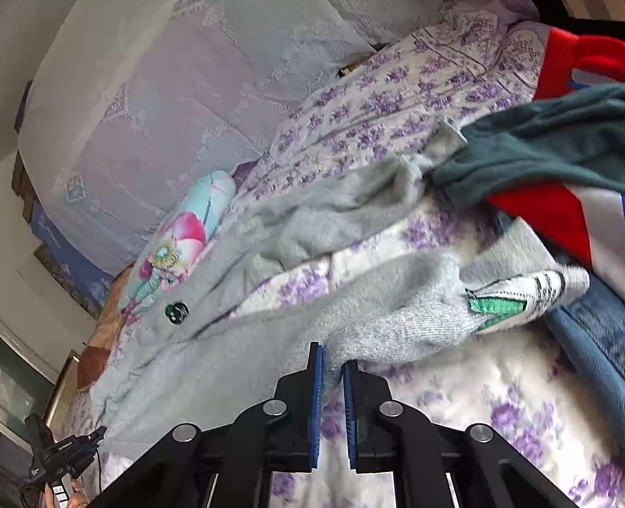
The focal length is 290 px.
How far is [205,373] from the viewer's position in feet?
0.977

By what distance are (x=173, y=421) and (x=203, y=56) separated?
0.869 metres

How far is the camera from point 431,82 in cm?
47.8

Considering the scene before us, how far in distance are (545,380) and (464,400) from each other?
4.8cm

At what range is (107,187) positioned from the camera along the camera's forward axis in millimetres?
935

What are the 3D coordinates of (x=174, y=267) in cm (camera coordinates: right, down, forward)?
(-32.7, 2.6, 63.7)

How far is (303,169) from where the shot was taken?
2.079 feet

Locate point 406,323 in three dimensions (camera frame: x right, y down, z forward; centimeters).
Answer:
(4.0, 3.0, 11.9)

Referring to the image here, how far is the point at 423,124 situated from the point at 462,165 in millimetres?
255

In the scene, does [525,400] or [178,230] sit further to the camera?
[178,230]

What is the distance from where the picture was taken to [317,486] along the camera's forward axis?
0.481ft

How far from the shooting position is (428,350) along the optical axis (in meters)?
0.117

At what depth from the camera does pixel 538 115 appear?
16.9 centimetres

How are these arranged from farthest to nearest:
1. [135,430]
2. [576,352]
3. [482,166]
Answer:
1. [135,430]
2. [482,166]
3. [576,352]

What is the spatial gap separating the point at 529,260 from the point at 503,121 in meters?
0.187

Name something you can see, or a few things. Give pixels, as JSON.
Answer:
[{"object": "dark green garment", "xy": [582, 153]}]

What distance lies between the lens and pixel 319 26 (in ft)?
1.804
